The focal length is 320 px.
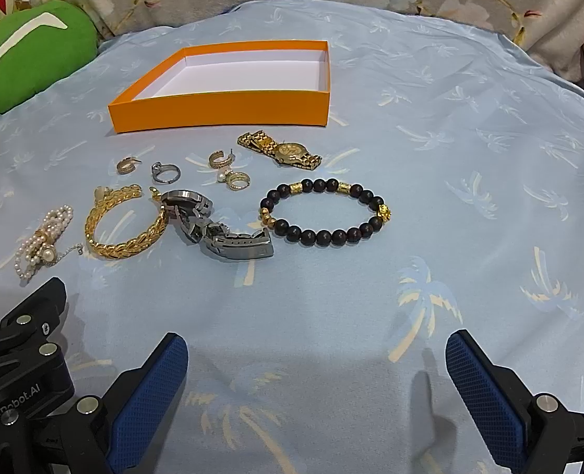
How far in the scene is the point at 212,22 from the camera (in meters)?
0.53

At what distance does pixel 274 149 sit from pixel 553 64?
683 millimetres

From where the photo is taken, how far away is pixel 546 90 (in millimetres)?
404

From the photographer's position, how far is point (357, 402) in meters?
0.11

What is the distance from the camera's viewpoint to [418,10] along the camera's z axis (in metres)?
0.50

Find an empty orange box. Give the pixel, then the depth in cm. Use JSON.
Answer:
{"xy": [221, 111], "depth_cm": 25.8}

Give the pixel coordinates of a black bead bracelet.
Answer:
(325,213)

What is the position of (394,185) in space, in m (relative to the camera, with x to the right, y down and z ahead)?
(0.069, -0.035, 0.208)

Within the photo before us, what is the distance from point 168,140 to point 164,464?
24.4 centimetres

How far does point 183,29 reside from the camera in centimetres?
51.9

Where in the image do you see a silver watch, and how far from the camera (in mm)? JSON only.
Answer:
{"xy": [221, 228], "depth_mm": 171}

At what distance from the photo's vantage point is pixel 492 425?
0.07 meters

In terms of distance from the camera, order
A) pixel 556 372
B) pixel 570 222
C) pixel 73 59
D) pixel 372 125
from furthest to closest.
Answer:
pixel 73 59
pixel 372 125
pixel 570 222
pixel 556 372

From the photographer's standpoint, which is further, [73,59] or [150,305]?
[73,59]

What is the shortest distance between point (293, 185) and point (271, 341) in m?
0.10

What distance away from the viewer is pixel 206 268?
164 mm

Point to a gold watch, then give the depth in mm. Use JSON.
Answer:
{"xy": [281, 150], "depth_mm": 227}

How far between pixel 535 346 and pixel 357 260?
107 mm

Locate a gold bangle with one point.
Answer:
(127, 226)

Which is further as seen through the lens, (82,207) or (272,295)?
(82,207)

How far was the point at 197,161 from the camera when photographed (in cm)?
23.1

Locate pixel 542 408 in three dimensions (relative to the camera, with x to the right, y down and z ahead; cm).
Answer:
(6.3, 4.3, 5.5)
